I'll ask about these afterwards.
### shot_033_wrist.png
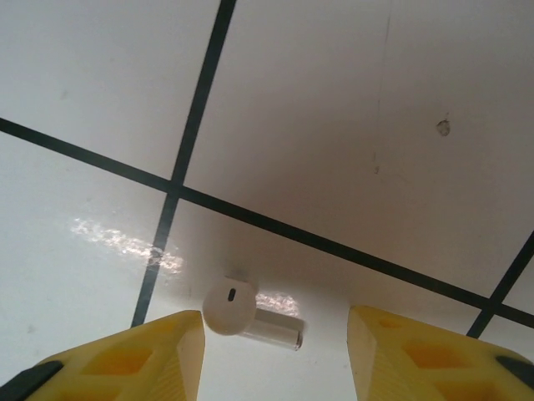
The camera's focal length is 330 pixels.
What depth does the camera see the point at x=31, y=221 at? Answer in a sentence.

I'd estimate 0.103m.

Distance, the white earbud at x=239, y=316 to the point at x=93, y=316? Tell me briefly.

Best guess: 0.054m.

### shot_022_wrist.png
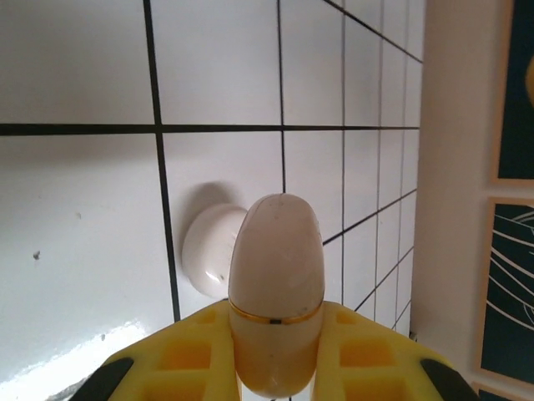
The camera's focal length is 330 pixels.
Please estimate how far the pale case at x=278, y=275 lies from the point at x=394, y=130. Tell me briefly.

Best guess: 0.414m.

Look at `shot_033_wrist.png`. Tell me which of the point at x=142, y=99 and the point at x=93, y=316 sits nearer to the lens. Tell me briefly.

Closer: the point at x=142, y=99

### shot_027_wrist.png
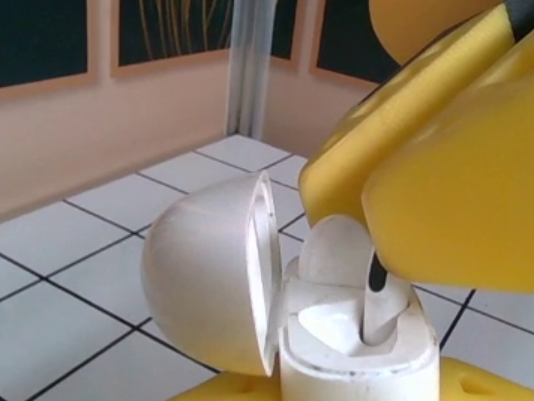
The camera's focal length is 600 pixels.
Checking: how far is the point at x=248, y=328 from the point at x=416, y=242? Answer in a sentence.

I'd say 0.025m.

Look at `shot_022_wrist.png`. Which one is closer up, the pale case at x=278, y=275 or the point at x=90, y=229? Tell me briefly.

The pale case at x=278, y=275.

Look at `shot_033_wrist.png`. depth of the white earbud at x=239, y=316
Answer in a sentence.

The camera is 0.094m from the white earbud at x=239, y=316.

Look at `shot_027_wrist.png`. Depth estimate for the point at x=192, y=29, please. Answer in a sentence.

That's 0.774m.

